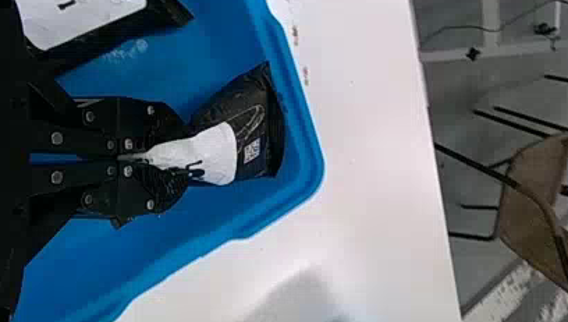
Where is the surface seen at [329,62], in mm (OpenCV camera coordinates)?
(43, -94, 285)

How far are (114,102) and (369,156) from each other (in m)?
0.268

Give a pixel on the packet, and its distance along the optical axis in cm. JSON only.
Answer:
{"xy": [259, 123], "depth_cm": 18.2}

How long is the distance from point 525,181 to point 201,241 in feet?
4.619

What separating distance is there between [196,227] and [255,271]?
12.1cm

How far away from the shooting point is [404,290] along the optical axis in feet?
1.396

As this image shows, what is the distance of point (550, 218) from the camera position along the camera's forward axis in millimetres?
938

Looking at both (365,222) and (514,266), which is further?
(514,266)

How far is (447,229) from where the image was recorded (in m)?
1.739

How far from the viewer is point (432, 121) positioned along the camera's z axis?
1507 millimetres

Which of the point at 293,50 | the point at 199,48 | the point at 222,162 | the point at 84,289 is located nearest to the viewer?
the point at 222,162

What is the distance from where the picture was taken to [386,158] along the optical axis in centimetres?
34.9

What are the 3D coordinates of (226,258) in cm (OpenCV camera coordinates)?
(-5.5, 9.3, 28.8)

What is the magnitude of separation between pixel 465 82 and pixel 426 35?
0.386m

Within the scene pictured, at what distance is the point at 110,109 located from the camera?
0.128 meters

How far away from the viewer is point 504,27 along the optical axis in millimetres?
1509

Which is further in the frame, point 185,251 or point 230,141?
point 185,251

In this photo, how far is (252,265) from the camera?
0.992 ft
